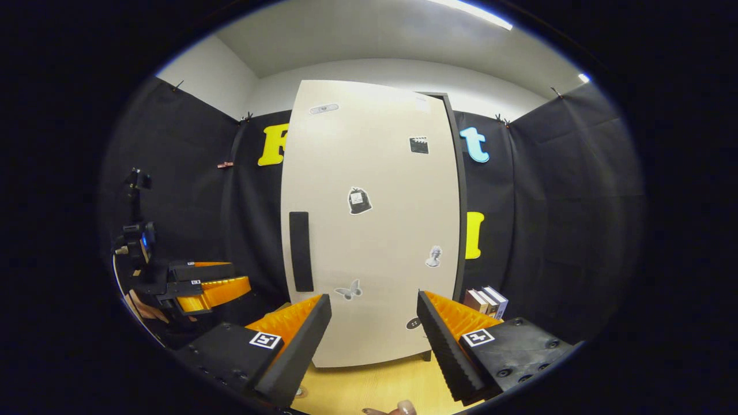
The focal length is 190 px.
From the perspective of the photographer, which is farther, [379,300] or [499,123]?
[499,123]

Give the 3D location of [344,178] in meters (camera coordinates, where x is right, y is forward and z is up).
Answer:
(-0.047, 0.329, 0.068)

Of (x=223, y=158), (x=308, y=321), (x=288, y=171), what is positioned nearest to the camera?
(x=308, y=321)

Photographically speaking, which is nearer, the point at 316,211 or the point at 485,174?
the point at 316,211

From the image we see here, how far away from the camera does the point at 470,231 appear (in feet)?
2.983

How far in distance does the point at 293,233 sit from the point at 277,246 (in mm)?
711

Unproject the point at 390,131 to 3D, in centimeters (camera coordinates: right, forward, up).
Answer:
(4.2, 35.0, 19.1)

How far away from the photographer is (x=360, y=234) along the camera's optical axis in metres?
0.333

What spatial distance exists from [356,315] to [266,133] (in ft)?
4.008

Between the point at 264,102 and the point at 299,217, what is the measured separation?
144.3 centimetres

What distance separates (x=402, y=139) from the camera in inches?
13.97

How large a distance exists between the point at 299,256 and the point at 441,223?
0.289 metres

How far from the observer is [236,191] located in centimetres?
91.2

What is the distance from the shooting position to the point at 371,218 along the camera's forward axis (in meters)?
0.338

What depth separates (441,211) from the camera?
0.367 meters

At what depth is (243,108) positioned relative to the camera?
1005 millimetres

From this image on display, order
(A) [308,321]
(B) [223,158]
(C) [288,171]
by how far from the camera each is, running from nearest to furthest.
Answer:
(A) [308,321] → (C) [288,171] → (B) [223,158]

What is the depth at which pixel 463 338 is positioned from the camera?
65 mm

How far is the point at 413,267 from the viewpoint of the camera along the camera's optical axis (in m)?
0.351

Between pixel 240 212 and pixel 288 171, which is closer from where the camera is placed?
pixel 288 171

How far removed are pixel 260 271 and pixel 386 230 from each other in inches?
36.32

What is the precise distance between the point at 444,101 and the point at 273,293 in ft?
4.142

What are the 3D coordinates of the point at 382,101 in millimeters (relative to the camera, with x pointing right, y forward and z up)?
(28, 349, 283)
